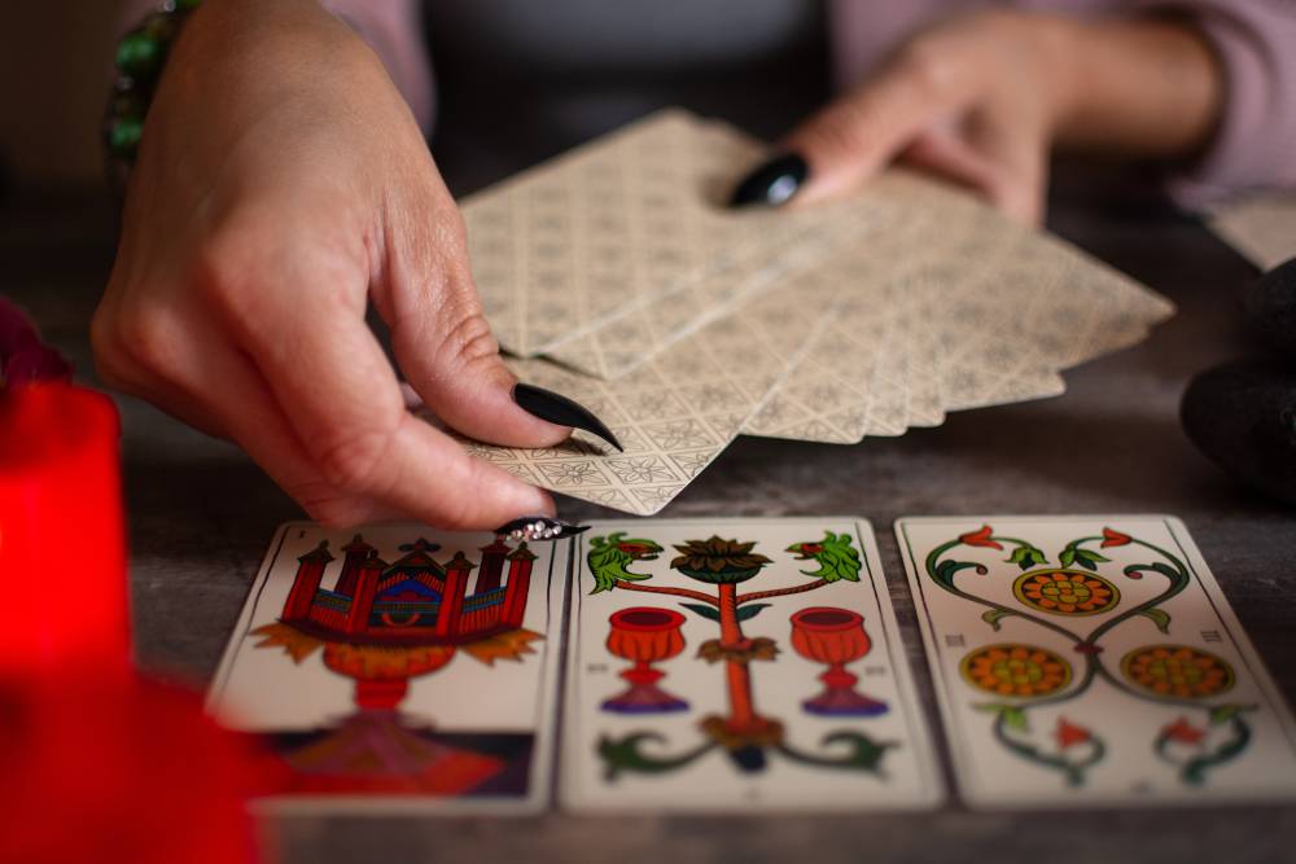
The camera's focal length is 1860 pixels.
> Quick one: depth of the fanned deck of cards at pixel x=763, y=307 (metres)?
Around 0.393 meters
